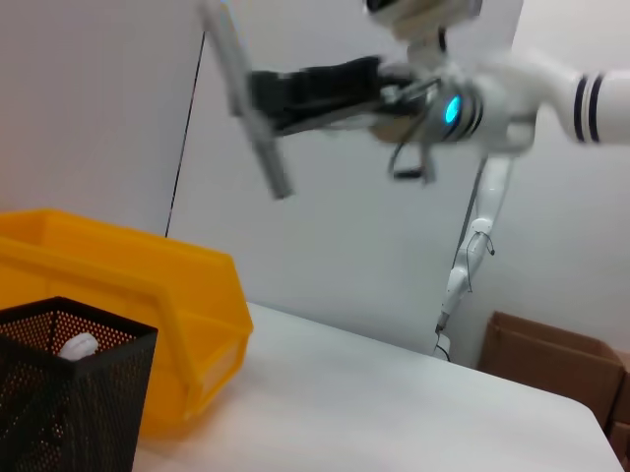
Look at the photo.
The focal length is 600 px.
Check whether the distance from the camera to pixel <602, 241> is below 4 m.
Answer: yes
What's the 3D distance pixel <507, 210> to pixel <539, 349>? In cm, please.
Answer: 65.8 cm
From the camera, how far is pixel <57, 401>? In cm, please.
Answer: 28.4 cm
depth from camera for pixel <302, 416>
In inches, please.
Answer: 20.9 in
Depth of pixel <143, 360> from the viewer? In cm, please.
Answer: 33.7 cm
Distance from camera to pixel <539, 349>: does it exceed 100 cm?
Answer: yes
